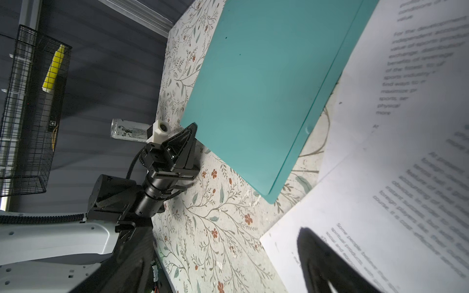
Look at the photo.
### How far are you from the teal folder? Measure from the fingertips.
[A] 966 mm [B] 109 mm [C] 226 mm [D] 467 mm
C

